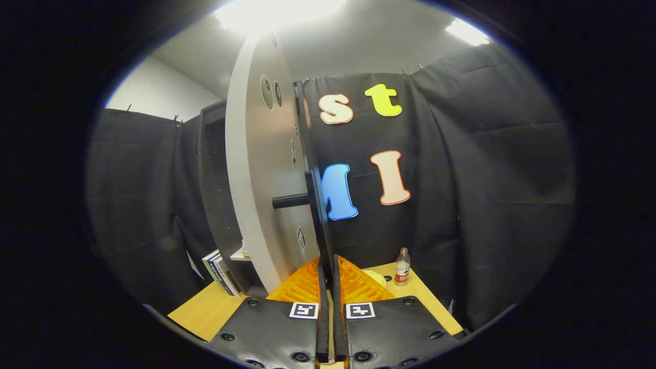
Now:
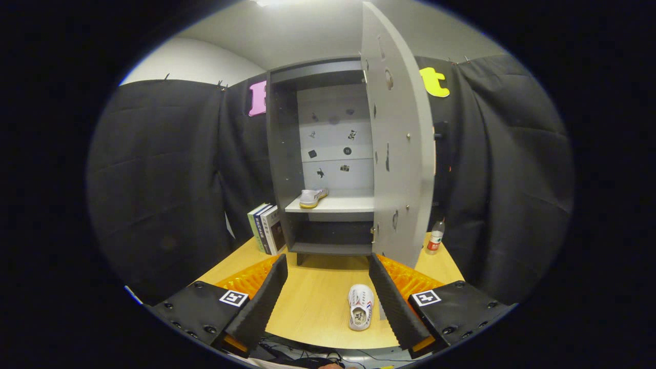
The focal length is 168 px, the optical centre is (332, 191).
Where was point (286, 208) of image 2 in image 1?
[231, 256]
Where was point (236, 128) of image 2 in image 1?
[188, 170]
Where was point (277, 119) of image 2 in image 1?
[210, 164]
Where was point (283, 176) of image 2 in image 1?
[224, 225]
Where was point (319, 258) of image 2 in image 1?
hidden
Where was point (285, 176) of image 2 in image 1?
[226, 224]
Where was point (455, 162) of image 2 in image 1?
[415, 185]
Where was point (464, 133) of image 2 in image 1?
[420, 152]
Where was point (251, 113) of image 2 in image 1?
hidden
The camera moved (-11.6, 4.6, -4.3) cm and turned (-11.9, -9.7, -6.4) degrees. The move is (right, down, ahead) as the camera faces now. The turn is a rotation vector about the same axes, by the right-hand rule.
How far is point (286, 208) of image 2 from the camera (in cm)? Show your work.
Same point in image 1: (231, 256)
Lens distortion: too large to triangulate
Depth by eye: about 58.7 cm
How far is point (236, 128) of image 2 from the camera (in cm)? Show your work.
Same point in image 1: (188, 170)
Lens distortion: too large to triangulate
Depth by eye: about 86.2 cm
